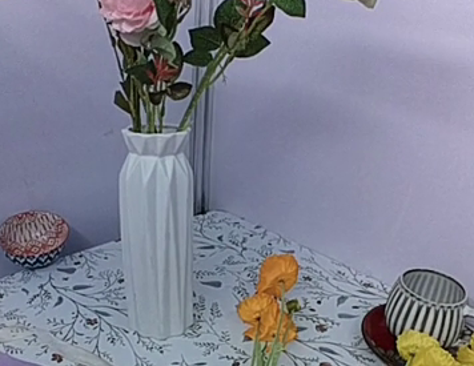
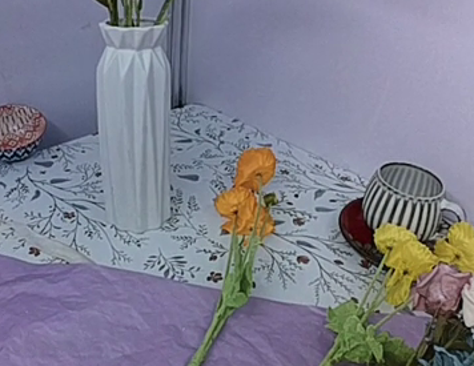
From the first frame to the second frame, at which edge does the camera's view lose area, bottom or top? top
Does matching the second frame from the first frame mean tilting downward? yes
